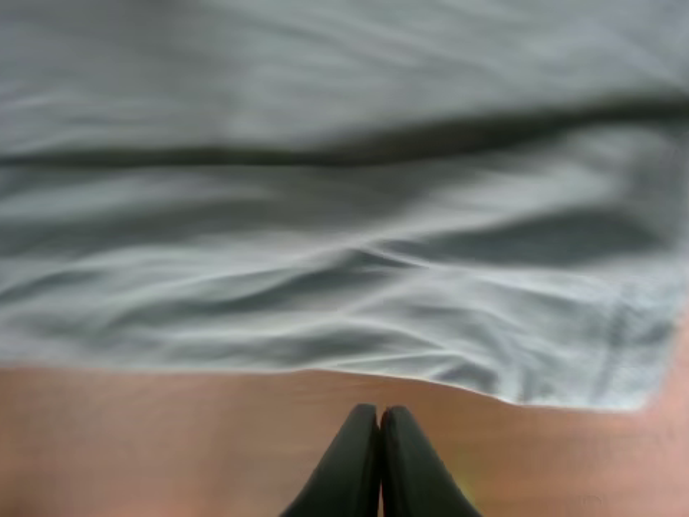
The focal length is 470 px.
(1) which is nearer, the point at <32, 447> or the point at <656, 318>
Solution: The point at <656, 318>.
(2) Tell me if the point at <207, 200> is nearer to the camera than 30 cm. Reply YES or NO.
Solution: YES.
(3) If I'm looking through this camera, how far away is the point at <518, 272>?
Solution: Around 16.1 cm.
